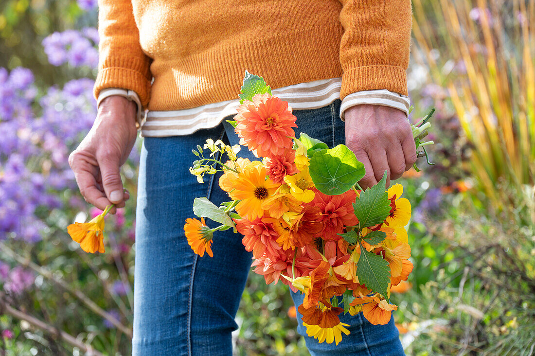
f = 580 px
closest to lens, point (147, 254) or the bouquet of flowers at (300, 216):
The bouquet of flowers at (300, 216)
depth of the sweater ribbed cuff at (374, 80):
851 mm
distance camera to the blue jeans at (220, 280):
1042 mm
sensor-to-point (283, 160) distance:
731 mm
